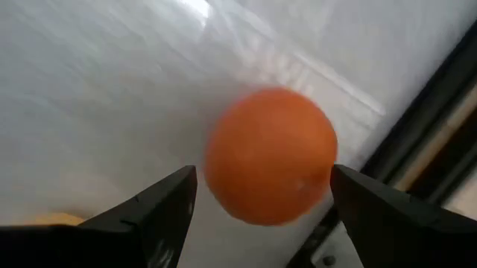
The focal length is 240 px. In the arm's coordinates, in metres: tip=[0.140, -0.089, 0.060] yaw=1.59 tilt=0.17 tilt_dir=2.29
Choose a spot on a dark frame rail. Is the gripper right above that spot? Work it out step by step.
Dark frame rail: pixel (417, 141)
Going straight down, the gripper lands at: (261, 169)
Offset right in the picture ~ 0.146 m
Offset up in the picture ~ -0.008 m, after correcting for the viewing angle (in raw pixels, the point is above the landing spot)
Picture right, in the arm's axes = (cos(yaw), sin(yaw)) = (cos(1.59), sin(1.59)) = (-0.019, 1.000)
Picture up, in the arm's axes = (-sin(yaw), cos(yaw)) = (-1.000, -0.019)
Move = offset right * picture right + offset up * picture up = 0.146 * (-0.019, 1.000) + (-0.008) * (-1.000, -0.019) = (0.005, 0.146) m
Target = tip + move = (0.140, -0.089) + (0.005, 0.146) = (0.145, 0.057) m
Distance to move = sqrt(0.005**2 + 0.146**2) = 0.146 m
Lined up (within 0.02 m)? 0.146 >= 0.02, so no
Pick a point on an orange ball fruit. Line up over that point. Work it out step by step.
Orange ball fruit: pixel (270, 155)
Going straight down, the gripper lands at: (261, 169)
Offset right in the picture ~ 0.004 m
Offset up in the picture ~ 0.007 m
Picture right, in the arm's axes = (cos(yaw), sin(yaw)) = (cos(1.59), sin(1.59)) = (-0.019, 1.000)
Picture up, in the arm's axes = (-sin(yaw), cos(yaw)) = (-1.000, -0.019)
Move = offset right * picture right + offset up * picture up = 0.004 * (-0.019, 1.000) + 0.007 * (-1.000, -0.019) = (-0.007, 0.004) m
Target = tip + move = (0.140, -0.089) + (-0.007, 0.004) = (0.133, -0.085) m
Distance to move = sqrt((-0.007)**2 + 0.004**2) = 0.008 m
Lined up to begin with (within 0.02 m)? 0.008 < 0.02, so yes
